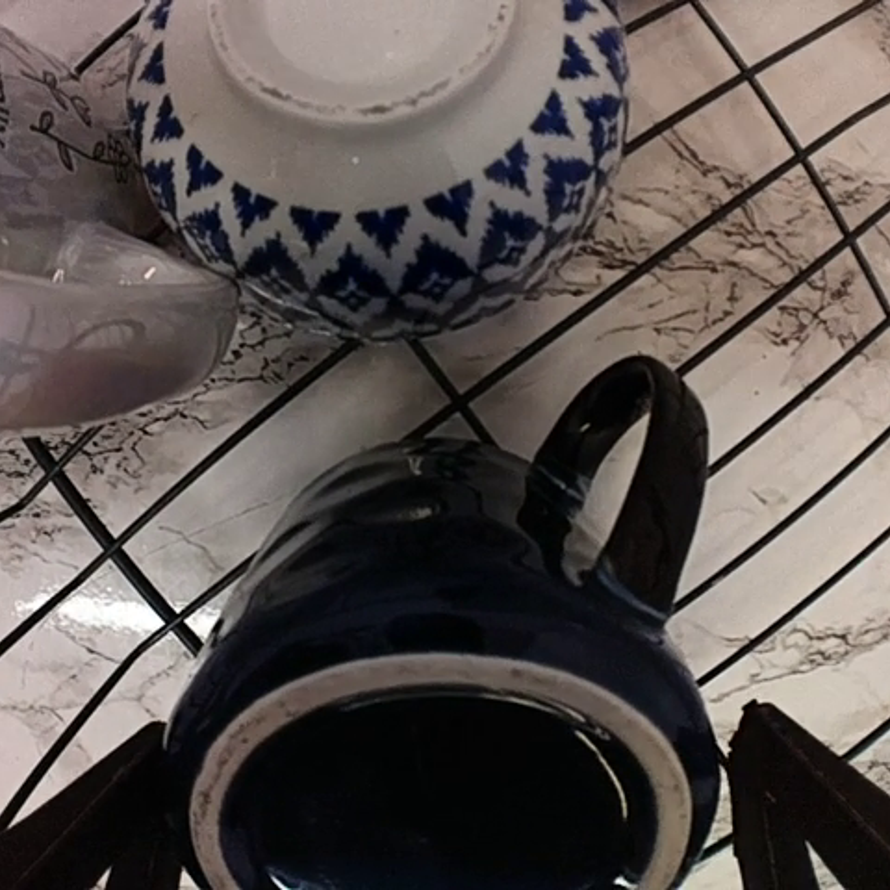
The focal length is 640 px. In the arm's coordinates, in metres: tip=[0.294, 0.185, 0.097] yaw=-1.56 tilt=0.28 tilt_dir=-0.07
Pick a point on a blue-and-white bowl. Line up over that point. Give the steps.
Blue-and-white bowl: at (386, 162)
Spot straight below the gripper: (454, 764)
Error right in the picture: about -0.009 m
Error up in the picture: about 0.094 m
Picture right, in the arm's axes = (cos(yaw), sin(yaw)) = (cos(-1.56), sin(-1.56)) = (0.011, -1.000)
Picture up, in the arm's axes = (-sin(yaw), cos(yaw)) = (1.000, 0.011)
Move = error right * picture right + error up * picture up = -0.009 * (0.011, -1.000) + 0.094 * (1.000, 0.011) = (0.094, 0.010) m
Goal = tip + move = (0.294, 0.185) + (0.094, 0.010) = (0.388, 0.195) m
Length of the move = sqrt(0.094^2 + 0.010^2) = 0.095 m
Lined up to begin with (within 0.02 m)? 0.095 >= 0.02, so no
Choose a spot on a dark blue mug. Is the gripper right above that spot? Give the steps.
Dark blue mug: at (440, 696)
Spot straight below the gripper: (454, 764)
Error right in the picture: about -0.002 m
Error up in the picture: about 0.029 m
Picture right, in the arm's axes = (cos(yaw), sin(yaw)) = (cos(-1.56), sin(-1.56)) = (0.011, -1.000)
Picture up, in the arm's axes = (-sin(yaw), cos(yaw)) = (1.000, 0.011)
Move = error right * picture right + error up * picture up = -0.002 * (0.011, -1.000) + 0.029 * (1.000, 0.011) = (0.029, 0.002) m
Goal = tip + move = (0.294, 0.185) + (0.029, 0.002) = (0.323, 0.187) m
Length of the move = sqrt(0.029^2 + 0.002^2) = 0.029 m
Lined up (within 0.02 m)? 0.029 >= 0.02, so no
